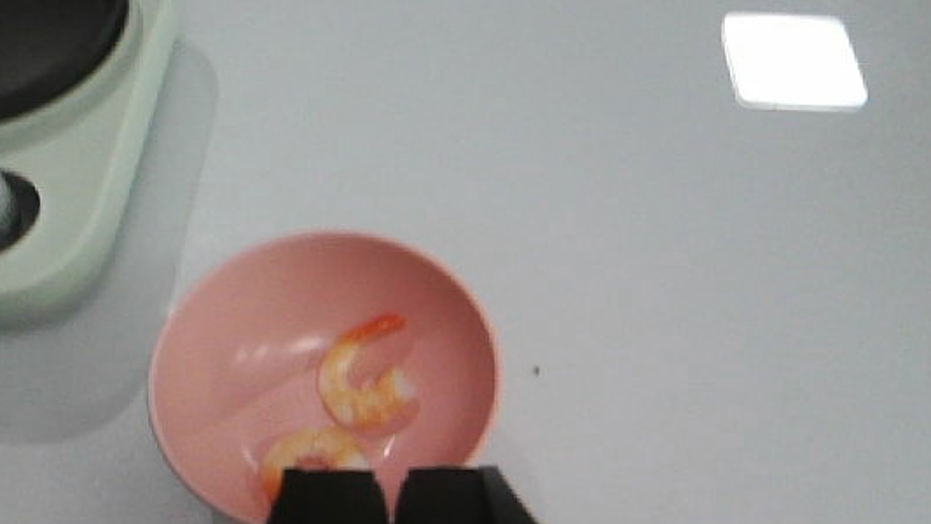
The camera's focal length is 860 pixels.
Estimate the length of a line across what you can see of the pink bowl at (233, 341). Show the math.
Physical size ≈ 13.2 cm
Edges: (150, 396), (496, 354)
Size in pixels = √((496 − 150)² + (396 − 354)²) = 349 px
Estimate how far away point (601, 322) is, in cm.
40.7
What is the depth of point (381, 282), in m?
0.374
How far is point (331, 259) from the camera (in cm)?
37.1
